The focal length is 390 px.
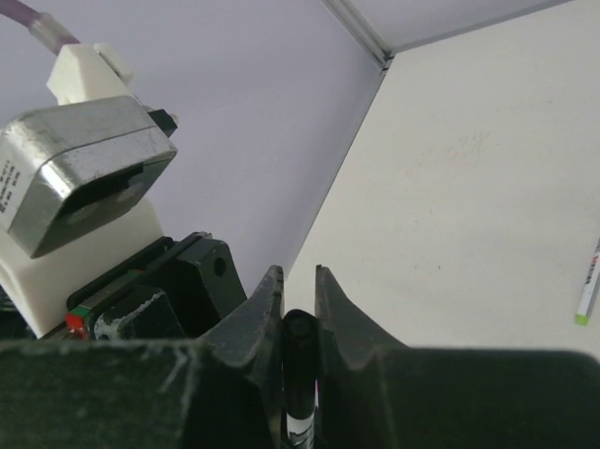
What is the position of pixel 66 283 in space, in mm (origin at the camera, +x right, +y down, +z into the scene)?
(-76, 19, 124)

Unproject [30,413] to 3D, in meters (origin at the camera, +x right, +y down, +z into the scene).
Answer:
(-0.022, 0.015, 0.031)

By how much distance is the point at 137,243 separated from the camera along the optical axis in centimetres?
15.0

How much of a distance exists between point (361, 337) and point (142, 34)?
0.67 metres

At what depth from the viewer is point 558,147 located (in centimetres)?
45.3

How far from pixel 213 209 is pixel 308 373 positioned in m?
0.61

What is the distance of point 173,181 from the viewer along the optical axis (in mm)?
657

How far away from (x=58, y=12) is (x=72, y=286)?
578mm

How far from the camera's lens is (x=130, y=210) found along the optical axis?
0.485 ft

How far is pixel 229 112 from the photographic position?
2.297ft

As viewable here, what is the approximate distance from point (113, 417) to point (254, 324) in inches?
2.39

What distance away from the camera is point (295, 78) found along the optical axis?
30.31 inches

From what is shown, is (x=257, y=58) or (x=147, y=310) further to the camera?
(x=257, y=58)

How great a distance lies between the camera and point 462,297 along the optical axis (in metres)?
0.45

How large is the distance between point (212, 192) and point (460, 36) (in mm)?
526

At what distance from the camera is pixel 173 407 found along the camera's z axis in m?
0.03

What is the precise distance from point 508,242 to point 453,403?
1.552ft

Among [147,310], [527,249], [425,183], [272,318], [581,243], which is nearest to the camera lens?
[272,318]

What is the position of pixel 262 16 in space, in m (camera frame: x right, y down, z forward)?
(-0.069, -0.385, 0.714)

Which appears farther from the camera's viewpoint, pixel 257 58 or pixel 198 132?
pixel 257 58

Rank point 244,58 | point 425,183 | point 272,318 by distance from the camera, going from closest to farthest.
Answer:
1. point 272,318
2. point 425,183
3. point 244,58

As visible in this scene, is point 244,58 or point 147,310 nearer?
point 147,310

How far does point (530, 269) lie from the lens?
1.349 ft
